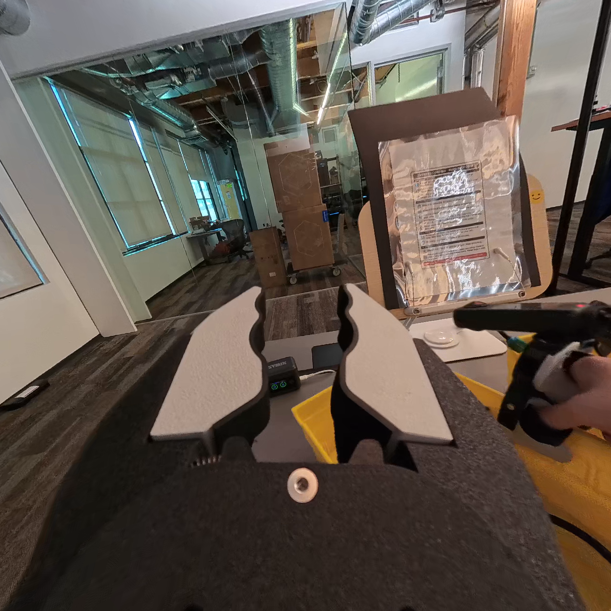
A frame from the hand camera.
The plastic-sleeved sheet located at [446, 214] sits forty-eight centimetres from the camera.
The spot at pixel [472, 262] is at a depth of forty-eight centimetres.
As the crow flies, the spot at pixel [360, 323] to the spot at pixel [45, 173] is three hundred forty-seven centimetres.
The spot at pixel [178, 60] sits two hundred ninety-one centimetres from the camera.
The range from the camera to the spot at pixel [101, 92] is three hundred sixty centimetres.
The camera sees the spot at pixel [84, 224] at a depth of two hundred seventy-eight centimetres.
